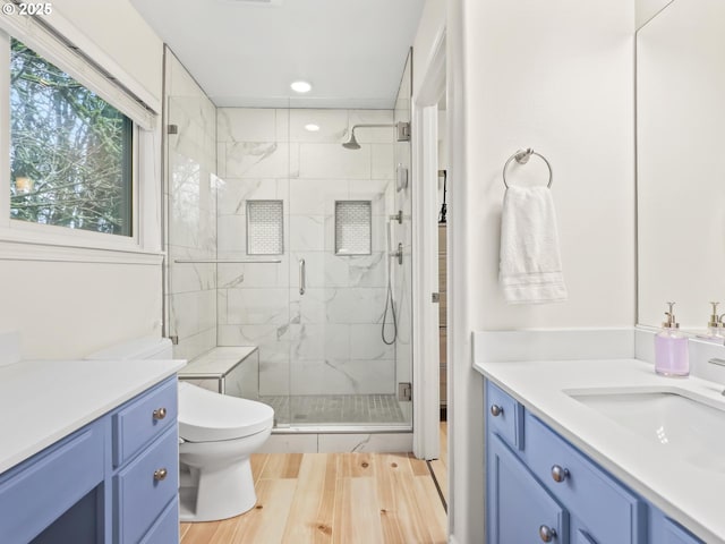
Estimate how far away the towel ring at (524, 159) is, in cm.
141.6
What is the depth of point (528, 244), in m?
1.351
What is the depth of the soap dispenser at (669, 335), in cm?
118.3
